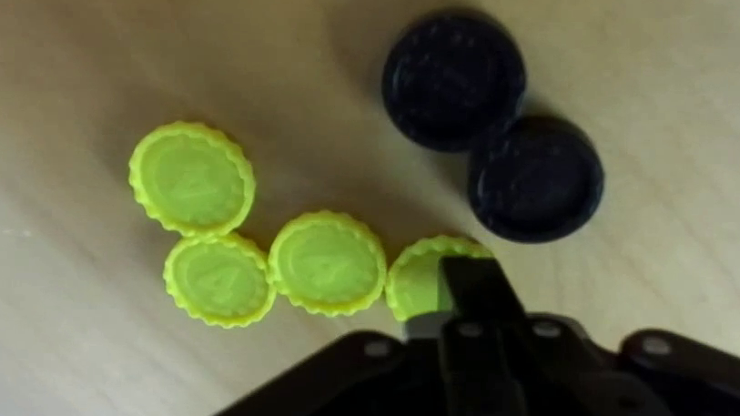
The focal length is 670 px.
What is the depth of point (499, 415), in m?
0.095
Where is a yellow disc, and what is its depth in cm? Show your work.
Location: (193, 181)
Edge pixels: (131, 159), (252, 199)
Size in the image = √((252 − 131)² + (199 − 159)²) = 127 px
Actual size ≈ 3.2 cm
Distance from the camera = focal length × actual size ÷ size in the image = 670 × 3.2 ÷ 127 = 16.9 cm
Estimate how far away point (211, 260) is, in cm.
18.0
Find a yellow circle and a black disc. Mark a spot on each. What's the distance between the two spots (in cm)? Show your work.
Yellow circle: at (222, 289), depth ≈ 18.4 cm
Black disc: at (452, 75), depth ≈ 14.4 cm
Offset across the image ≈ 7.7 cm
Depth offset = 18.4 − 14.4 = 4.0 cm
Distance = √(offset across the image² + depth offset²) = √(7.7² + 4.0²) = 8.7 cm
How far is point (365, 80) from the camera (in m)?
0.153
